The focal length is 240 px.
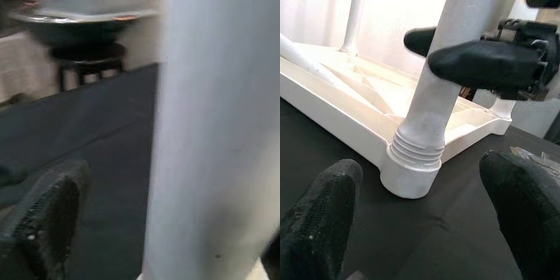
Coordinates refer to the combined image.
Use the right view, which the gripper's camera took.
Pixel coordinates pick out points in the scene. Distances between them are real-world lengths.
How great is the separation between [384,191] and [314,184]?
14.2cm

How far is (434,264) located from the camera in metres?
0.16

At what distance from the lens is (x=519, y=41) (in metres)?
0.16

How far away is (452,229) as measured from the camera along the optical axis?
0.20 m

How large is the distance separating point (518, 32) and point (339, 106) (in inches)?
8.10

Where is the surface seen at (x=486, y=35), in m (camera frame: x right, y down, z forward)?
(0.048, -0.076, 0.175)

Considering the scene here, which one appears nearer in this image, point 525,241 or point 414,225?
point 525,241

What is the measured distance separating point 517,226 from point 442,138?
12.6 cm

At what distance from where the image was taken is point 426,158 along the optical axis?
0.19 m

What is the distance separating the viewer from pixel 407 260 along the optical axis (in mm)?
159

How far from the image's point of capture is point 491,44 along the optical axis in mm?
141

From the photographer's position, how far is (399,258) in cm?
15.9

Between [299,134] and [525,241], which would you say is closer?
[525,241]

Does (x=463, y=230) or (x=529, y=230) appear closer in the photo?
(x=529, y=230)

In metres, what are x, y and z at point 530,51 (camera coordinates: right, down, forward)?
(0.069, -0.055, 0.151)

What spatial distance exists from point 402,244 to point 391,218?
2.5cm

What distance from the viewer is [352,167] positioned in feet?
0.31
